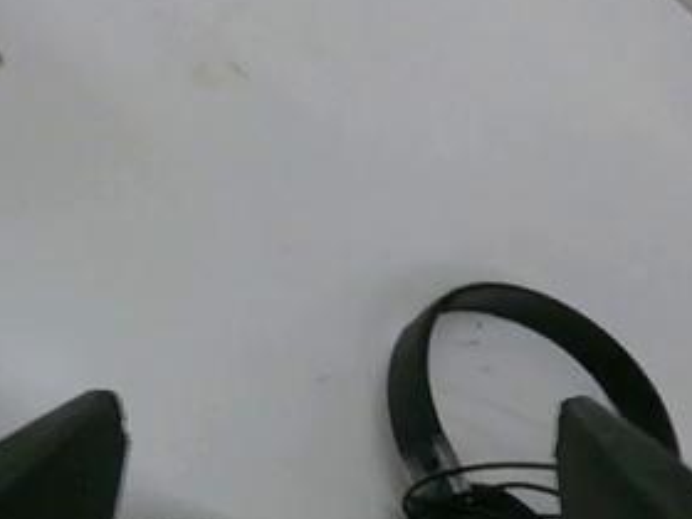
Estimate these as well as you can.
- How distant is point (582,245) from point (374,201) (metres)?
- The distance is about 0.12 m.
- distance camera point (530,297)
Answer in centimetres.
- 47 cm, roughly.
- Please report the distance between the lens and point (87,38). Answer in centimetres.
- Point (87,38) sits about 43 cm away.
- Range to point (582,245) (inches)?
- It's 20 in away.
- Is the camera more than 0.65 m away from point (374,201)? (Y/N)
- N
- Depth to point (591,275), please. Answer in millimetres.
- Depth: 516 mm.
